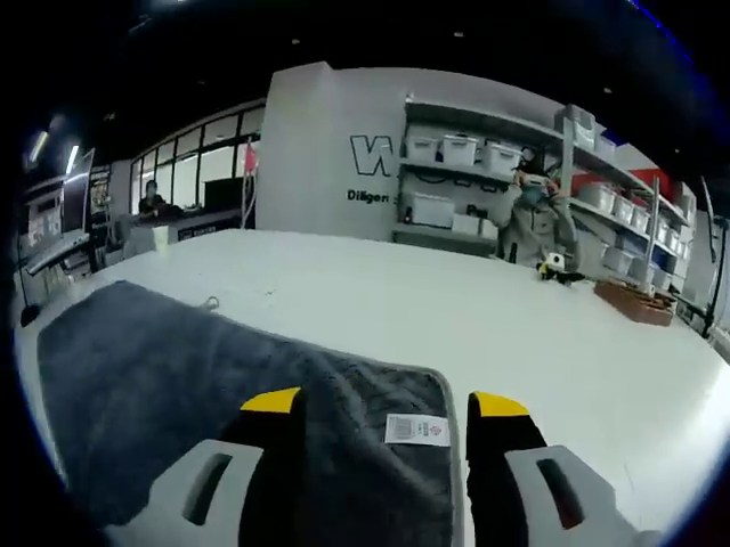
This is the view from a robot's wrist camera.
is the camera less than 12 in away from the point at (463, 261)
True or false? false
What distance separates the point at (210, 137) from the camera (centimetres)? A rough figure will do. 294 cm
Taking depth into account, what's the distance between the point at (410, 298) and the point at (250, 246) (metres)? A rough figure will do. 0.56 m
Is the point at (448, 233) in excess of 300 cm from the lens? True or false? false
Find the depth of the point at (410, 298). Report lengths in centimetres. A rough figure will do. 43 cm
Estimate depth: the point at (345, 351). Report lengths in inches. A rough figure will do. 11 in
